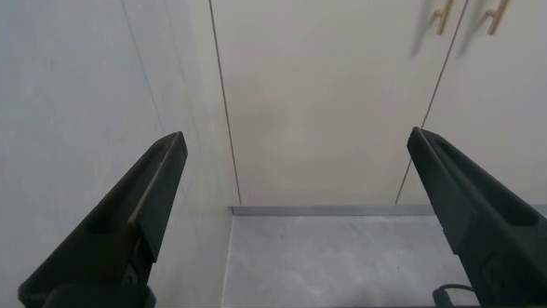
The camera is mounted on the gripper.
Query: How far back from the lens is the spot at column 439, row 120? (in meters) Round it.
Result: ~0.61 m.
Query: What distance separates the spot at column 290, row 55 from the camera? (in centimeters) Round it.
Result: ~52 cm.
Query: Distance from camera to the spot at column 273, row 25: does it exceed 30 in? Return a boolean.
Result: False
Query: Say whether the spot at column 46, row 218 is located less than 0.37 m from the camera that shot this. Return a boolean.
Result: True
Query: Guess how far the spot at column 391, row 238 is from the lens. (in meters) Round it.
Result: ~0.83 m.
